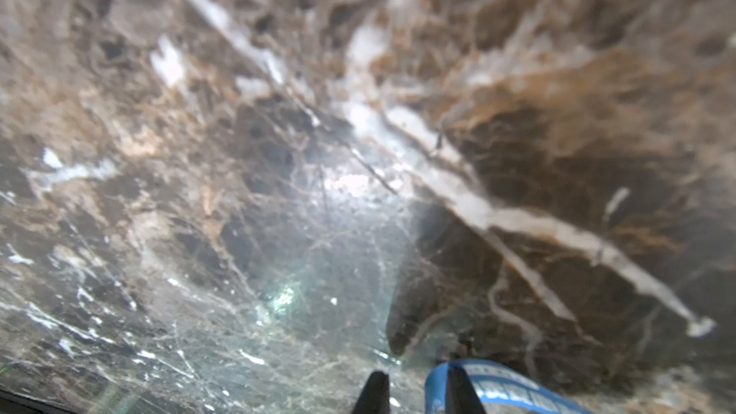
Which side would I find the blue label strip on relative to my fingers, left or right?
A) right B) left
A
